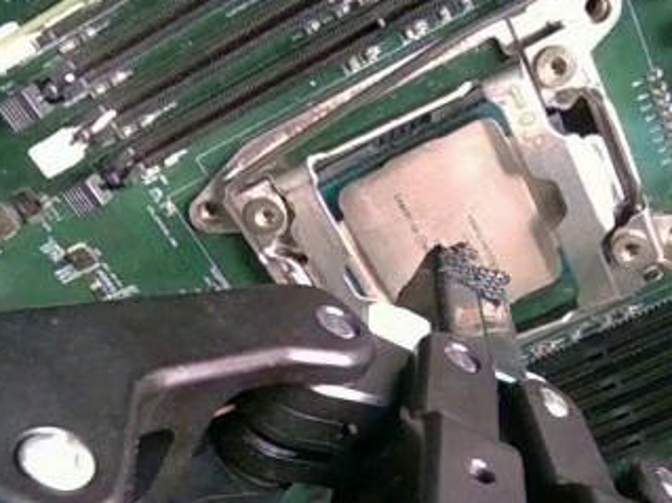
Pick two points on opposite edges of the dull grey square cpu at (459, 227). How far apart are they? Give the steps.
Actual span ≈ 4.3 cm
Edges: (375, 269), (548, 183)
Span in the image = √((548 - 375)² + (269 - 183)²) = 193 px
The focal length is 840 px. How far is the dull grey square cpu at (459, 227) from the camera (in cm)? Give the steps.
Distance from the camera = focal length × actual span / span in the image = 840 × 4.3 / 193 = 18.7 cm
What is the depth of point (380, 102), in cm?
17.7
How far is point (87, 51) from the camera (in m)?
0.166
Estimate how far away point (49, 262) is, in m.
0.195
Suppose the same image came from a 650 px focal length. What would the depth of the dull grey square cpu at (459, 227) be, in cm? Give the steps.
Distance from the camera = focal length × actual span / span in the image = 650 × 4.3 / 193 = 14.5 cm
